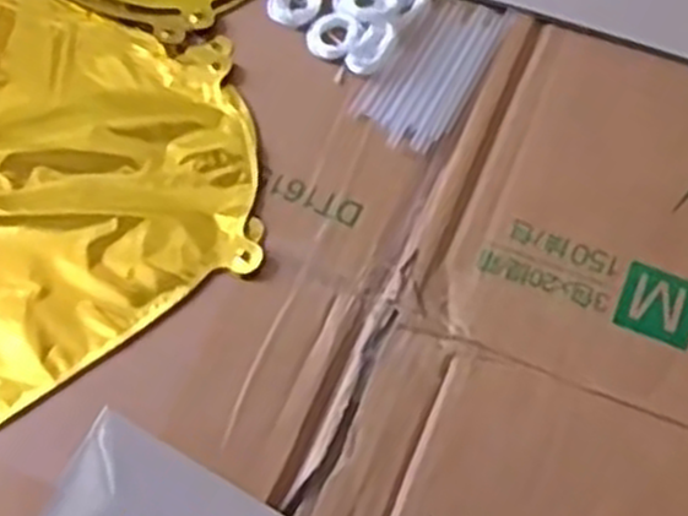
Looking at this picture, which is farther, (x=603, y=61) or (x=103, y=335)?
(x=603, y=61)

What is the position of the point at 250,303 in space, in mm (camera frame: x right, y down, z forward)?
(-42, 20, 444)

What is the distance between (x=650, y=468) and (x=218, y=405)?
0.598 ft

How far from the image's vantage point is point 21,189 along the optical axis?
0.474m

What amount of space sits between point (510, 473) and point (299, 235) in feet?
0.467

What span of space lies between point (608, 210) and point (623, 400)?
92 mm

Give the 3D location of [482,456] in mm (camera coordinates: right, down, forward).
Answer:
(58, 82, 413)

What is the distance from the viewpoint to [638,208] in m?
0.458

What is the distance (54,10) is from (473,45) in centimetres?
22.1

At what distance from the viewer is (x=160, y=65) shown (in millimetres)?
504

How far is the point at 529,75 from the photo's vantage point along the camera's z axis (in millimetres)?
492

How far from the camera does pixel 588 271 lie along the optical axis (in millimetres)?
445

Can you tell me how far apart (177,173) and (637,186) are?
22.0 centimetres

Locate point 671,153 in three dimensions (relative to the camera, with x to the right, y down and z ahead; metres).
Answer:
(0.158, -0.051, 0.470)

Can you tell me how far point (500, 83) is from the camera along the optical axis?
48.9cm

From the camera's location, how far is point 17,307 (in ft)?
1.470

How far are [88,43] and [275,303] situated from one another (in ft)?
0.586

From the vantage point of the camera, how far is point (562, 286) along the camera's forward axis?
1.451 ft

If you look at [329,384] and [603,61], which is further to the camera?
[603,61]

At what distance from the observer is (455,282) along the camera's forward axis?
445mm
